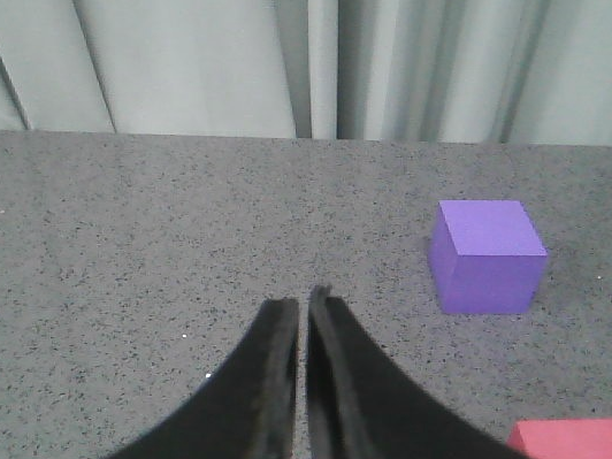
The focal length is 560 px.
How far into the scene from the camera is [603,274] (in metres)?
0.455

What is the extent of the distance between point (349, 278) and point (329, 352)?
35.3cm

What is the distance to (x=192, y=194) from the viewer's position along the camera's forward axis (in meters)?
0.526

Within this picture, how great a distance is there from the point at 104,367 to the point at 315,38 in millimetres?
351

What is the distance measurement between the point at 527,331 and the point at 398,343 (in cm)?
9.4

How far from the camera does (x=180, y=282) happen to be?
0.441m

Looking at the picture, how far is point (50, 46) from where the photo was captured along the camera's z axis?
538 millimetres

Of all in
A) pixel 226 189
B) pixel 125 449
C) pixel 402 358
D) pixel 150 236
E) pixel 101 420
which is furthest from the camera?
pixel 226 189

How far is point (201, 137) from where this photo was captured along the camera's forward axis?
1.980 ft

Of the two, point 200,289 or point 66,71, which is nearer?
point 200,289

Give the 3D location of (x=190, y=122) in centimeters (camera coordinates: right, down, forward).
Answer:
(-12.5, -11.6, 60.4)

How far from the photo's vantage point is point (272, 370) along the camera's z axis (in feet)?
0.282

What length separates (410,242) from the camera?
48.1 cm

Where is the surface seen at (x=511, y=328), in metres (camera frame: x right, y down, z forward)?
(0.147, 0.070, 0.411)

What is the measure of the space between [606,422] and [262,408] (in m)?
0.278

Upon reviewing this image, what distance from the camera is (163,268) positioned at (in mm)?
451

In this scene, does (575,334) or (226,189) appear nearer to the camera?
(575,334)

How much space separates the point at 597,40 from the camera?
1.773 ft

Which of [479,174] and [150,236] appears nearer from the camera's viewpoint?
[150,236]

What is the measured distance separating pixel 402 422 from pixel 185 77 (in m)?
0.547

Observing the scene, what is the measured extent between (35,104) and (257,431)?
1.983 ft

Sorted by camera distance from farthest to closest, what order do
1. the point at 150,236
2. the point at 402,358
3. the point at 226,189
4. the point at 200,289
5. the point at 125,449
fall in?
the point at 226,189 > the point at 150,236 > the point at 200,289 > the point at 402,358 > the point at 125,449

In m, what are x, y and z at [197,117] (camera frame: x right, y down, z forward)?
(-0.117, -0.120, 0.599)
